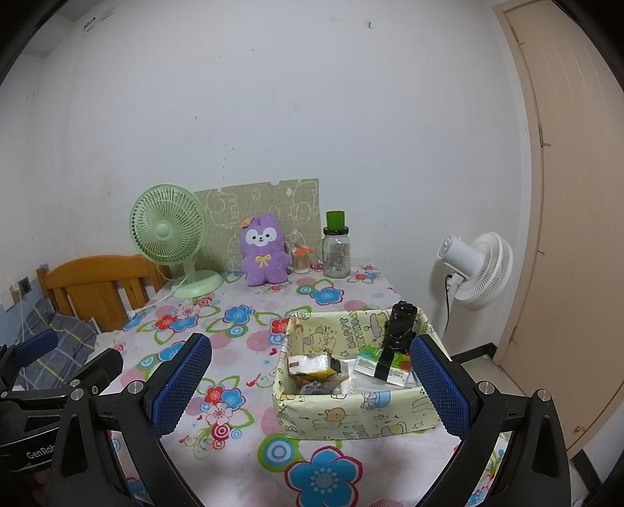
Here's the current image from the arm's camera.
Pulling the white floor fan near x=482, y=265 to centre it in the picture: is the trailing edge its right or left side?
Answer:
right
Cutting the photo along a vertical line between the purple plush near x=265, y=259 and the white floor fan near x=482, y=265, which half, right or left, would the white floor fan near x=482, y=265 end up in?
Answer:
right
